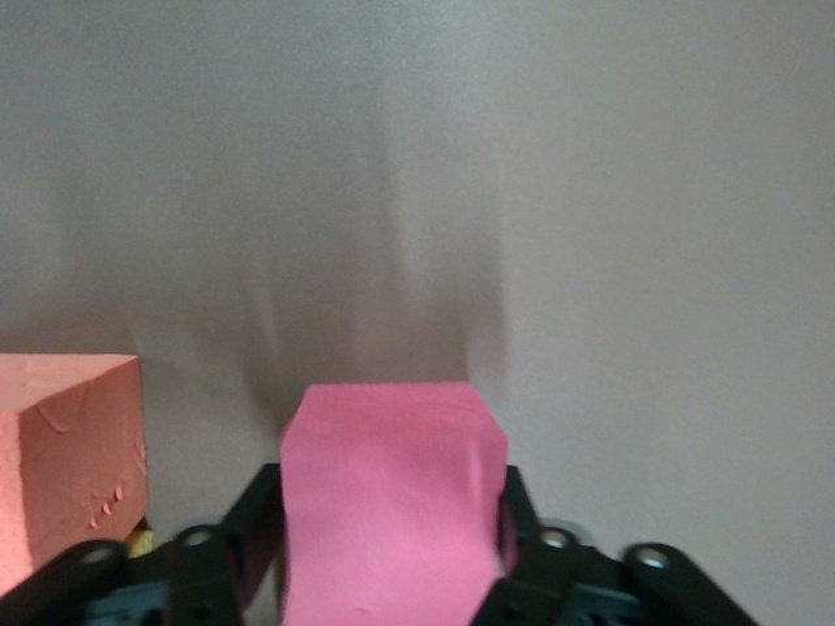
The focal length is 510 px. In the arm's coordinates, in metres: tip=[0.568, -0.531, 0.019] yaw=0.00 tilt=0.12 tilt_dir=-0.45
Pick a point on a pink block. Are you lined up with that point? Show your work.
Pink block: at (393, 468)
Where the gripper would land: (389, 509)
Offset right in the image ≈ 0.001 m
Offset up in the image ≈ 0.027 m
Image right, in the arm's axes = (cos(yaw), sin(yaw)) = (cos(0.00), sin(0.00)) = (1.000, 0.000)
Image up, in the arm's axes = (-sin(yaw), cos(yaw)) = (0.000, 1.000)
Move = offset right × image right + offset up × image up = 0.001 × (1.000, 0.000) + 0.027 × (0.000, 1.000) = (0.001, 0.027) m
Goal = tip + move = (0.568, -0.531) + (0.001, 0.027) = (0.569, -0.504) m
Length of the move = √(0.001² + 0.027²) = 0.027 m
Lined up (within 0.02 m)? 0.027 ≥ 0.02, so no
